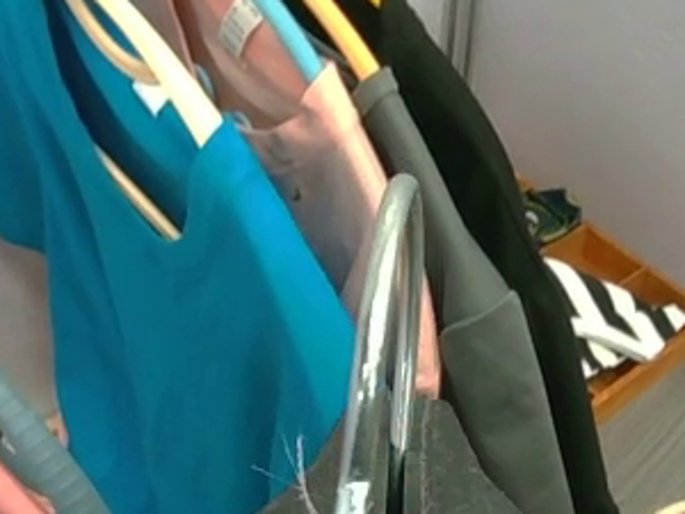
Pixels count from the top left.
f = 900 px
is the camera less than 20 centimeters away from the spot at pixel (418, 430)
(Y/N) Y
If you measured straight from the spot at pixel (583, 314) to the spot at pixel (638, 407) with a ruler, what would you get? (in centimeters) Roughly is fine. 11 centimeters
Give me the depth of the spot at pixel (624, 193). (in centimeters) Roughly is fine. 93 centimeters
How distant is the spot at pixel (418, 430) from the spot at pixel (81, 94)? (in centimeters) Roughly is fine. 41 centimeters
